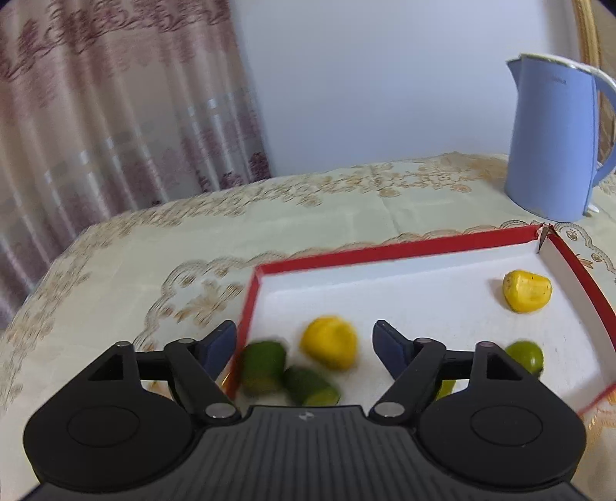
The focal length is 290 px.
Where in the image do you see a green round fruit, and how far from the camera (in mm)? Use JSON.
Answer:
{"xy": [525, 357], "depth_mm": 142}

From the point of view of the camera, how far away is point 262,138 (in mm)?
1193

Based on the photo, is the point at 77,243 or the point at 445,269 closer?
the point at 445,269

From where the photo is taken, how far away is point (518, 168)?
1.053 ft

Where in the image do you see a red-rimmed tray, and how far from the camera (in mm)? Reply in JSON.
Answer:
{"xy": [384, 251], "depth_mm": 261}

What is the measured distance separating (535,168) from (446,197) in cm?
14.7

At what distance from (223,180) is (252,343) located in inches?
41.24

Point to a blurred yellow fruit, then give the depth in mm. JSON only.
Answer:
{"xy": [328, 343], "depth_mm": 197}

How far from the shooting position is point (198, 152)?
1.003 metres

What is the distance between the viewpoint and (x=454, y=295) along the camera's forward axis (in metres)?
0.235

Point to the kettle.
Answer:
[550, 147]

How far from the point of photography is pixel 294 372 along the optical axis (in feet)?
0.596

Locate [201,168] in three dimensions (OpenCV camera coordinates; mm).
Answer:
(-407, -345, 1046)

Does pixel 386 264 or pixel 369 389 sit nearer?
pixel 369 389

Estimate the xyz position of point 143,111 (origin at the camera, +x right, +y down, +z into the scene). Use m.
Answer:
(-0.505, -0.450, 0.710)

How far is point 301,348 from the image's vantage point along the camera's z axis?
20.8 cm

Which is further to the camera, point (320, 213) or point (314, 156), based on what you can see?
point (314, 156)

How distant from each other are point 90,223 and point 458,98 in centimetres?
130.4

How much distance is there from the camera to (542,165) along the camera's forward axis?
0.277 metres

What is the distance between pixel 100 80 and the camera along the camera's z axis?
0.579 metres

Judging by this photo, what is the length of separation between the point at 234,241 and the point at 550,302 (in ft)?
1.250
